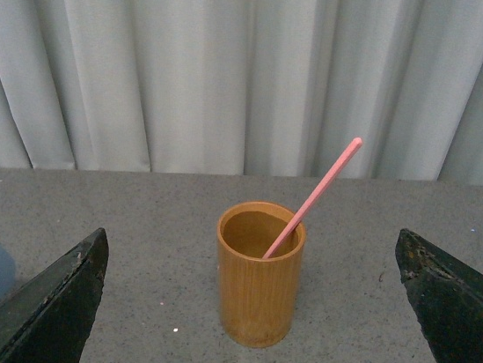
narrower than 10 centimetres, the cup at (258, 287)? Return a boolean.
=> True
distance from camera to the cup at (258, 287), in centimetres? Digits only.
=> 31.0
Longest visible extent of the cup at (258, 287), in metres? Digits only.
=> 0.148
